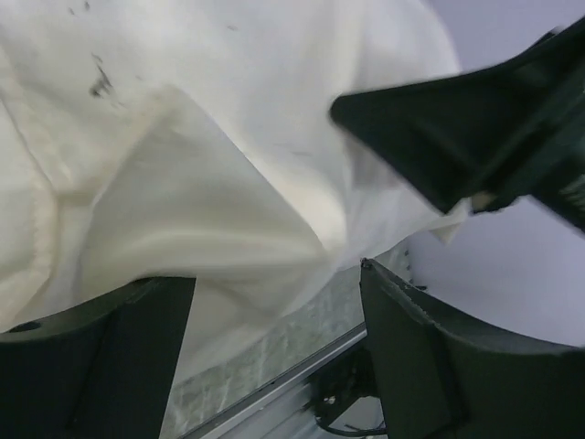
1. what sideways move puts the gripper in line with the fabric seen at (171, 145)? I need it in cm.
Left 3.7 cm.
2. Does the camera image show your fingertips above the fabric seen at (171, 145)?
No.
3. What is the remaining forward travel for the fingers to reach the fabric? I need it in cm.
2.0 cm.
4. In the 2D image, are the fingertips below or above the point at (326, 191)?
Below.
